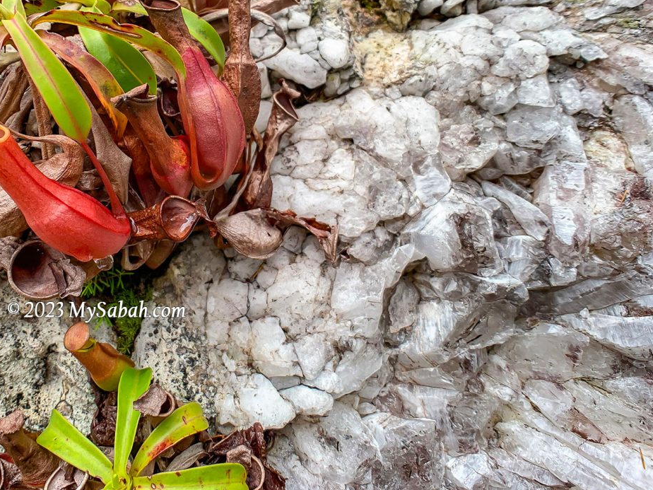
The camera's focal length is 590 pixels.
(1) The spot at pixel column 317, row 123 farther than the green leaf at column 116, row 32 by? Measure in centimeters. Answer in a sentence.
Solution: The spot at pixel column 317, row 123 is 13 cm farther back.
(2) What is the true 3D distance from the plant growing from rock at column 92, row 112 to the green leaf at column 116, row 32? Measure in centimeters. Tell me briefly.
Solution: 6 cm
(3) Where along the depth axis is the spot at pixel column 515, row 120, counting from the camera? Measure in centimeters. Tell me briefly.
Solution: About 51 cm.
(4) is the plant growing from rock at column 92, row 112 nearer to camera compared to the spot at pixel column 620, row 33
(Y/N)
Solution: Y
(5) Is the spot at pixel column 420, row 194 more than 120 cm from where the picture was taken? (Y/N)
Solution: N
